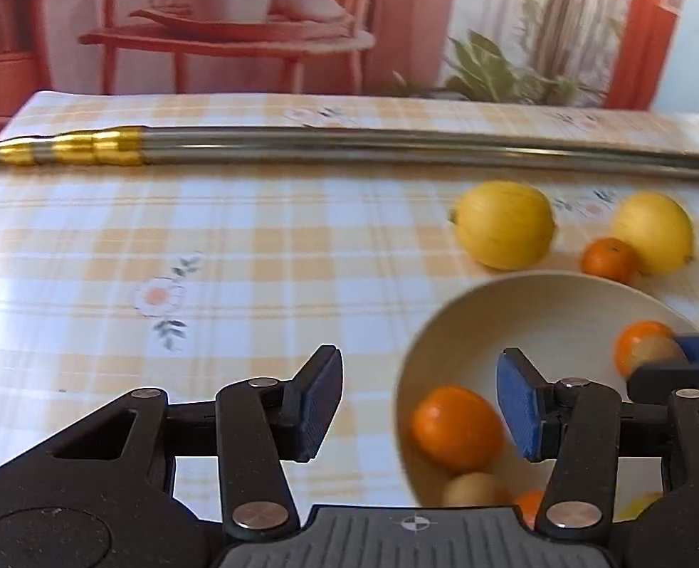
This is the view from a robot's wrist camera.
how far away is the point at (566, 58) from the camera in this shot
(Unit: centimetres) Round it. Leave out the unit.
74
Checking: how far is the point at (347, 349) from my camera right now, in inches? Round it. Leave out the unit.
11
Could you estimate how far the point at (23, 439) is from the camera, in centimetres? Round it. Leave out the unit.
22
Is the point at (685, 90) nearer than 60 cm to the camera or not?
No.
